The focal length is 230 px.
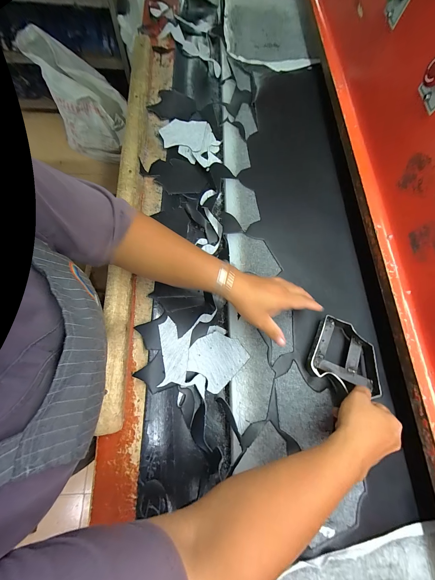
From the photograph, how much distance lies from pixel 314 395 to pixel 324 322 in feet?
0.414

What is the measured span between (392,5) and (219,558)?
2.689 ft

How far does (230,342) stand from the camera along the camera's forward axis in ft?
1.365

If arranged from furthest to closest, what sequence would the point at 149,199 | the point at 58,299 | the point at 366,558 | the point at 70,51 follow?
1. the point at 70,51
2. the point at 149,199
3. the point at 366,558
4. the point at 58,299

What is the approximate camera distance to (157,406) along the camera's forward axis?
1.275 feet

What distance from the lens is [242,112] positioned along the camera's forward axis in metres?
0.580

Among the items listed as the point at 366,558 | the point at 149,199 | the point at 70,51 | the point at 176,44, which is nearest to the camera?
the point at 366,558

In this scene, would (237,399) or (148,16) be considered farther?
(148,16)

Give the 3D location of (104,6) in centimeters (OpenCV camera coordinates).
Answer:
(-52.4, -131.6, 107.2)

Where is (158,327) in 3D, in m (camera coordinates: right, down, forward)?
(-0.108, 0.068, 0.420)

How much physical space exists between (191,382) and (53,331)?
0.247 meters

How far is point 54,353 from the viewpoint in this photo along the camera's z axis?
23.4 cm

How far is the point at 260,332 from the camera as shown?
42.8 centimetres

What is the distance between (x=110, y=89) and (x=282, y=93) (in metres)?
1.184

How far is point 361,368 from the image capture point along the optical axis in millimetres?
392

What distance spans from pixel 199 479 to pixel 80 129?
66.71 inches

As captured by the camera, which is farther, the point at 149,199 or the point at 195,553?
the point at 149,199

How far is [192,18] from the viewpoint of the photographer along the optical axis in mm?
643

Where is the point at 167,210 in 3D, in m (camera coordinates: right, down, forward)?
(-0.111, -0.177, 0.511)

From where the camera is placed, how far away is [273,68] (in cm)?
63.4

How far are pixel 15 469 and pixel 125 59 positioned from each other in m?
1.838

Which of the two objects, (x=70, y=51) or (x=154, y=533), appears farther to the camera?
(x=70, y=51)

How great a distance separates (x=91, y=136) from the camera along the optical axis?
4.285 feet
